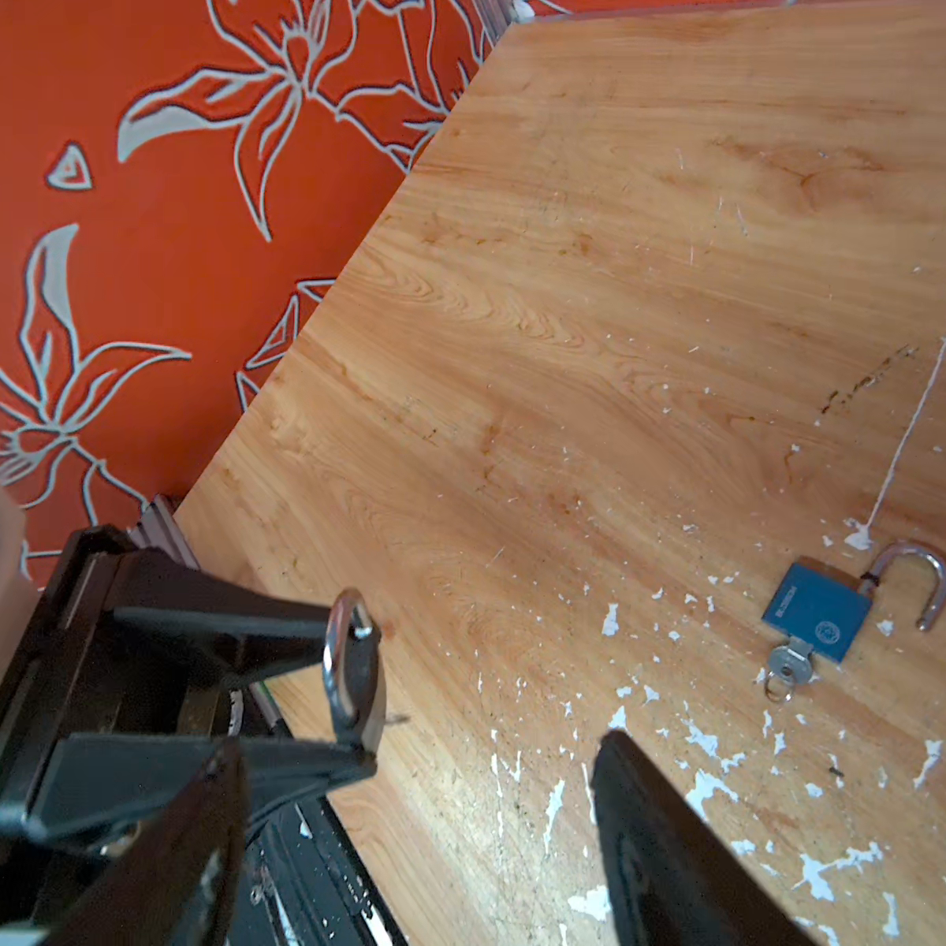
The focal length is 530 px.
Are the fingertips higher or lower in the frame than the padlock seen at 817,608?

Lower.

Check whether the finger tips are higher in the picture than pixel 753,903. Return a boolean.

True.

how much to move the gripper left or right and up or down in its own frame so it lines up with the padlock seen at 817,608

20.9 cm right, 10.4 cm down.

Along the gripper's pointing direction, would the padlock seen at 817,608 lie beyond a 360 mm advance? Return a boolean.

False

